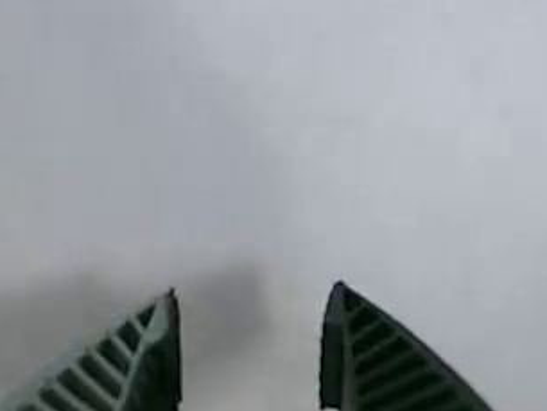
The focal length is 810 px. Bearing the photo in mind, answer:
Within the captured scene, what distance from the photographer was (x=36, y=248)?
131 mm

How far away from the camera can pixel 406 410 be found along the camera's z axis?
98 millimetres

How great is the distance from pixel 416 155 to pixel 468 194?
1.2cm

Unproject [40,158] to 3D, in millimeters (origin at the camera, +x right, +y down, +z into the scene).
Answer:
(-38, -8, 131)

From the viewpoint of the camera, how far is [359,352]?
4.47 inches

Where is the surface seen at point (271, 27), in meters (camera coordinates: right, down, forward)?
(0.000, -0.031, 0.138)

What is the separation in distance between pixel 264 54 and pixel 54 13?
0.118 ft

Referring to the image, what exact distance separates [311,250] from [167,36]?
0.044 metres

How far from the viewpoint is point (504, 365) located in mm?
152

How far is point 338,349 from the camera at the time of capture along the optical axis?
0.381ft

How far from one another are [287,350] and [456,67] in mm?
59

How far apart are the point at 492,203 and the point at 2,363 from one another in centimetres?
8.9

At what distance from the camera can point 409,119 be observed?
0.146m

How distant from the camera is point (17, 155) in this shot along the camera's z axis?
0.130 meters

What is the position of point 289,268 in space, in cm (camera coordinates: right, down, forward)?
(0.3, 1.1, 14.1)

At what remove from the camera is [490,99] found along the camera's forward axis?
150 mm

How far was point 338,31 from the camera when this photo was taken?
0.142 metres

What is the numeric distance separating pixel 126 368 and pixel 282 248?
0.040m
